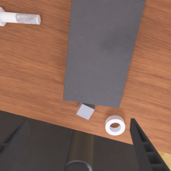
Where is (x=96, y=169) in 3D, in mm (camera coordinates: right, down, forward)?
(51, 368, 684)

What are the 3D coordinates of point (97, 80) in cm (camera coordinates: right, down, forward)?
(2.7, -1.2, 34.6)

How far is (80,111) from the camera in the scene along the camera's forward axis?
1.286 feet

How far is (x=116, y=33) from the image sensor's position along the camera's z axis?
30.6 cm

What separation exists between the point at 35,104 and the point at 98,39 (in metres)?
0.248

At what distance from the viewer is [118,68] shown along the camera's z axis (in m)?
0.333

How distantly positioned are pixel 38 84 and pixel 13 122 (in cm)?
50.3

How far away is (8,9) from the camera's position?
347 millimetres

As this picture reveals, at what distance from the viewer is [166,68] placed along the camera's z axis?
36.9 centimetres

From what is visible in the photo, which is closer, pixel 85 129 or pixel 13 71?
pixel 13 71

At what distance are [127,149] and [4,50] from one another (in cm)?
76.2

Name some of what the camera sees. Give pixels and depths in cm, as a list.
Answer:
- block (85, 110): 39.0 cm
- bolt (6, 17): 32.9 cm
- box (100, 50): 32.0 cm

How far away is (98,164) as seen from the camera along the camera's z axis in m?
0.714

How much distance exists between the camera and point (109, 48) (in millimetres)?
318

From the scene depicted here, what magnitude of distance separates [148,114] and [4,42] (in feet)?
1.325

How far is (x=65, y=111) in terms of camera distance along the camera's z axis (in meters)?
0.435

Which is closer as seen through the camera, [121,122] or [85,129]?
[121,122]
